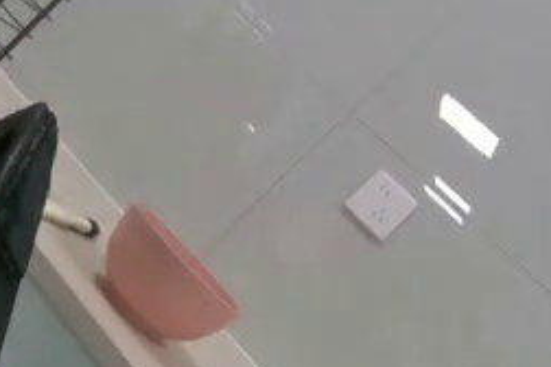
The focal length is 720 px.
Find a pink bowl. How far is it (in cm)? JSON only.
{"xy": [167, 296], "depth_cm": 60.1}
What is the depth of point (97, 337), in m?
0.534
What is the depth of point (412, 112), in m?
1.183
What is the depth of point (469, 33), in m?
1.207
